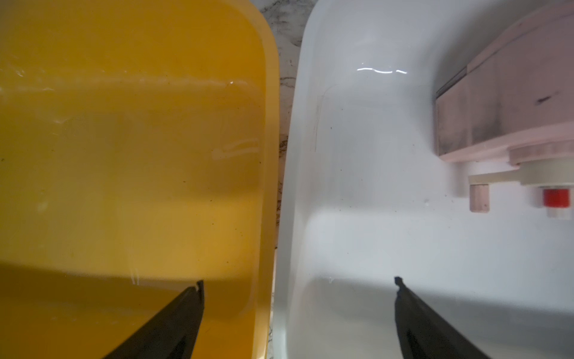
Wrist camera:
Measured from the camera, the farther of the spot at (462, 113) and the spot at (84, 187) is the spot at (84, 187).
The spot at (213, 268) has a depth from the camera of 18 centimetres.
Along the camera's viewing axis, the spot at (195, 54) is 15 centimetres out.
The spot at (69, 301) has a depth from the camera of 18 centimetres.
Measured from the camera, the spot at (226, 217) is 18 centimetres away.
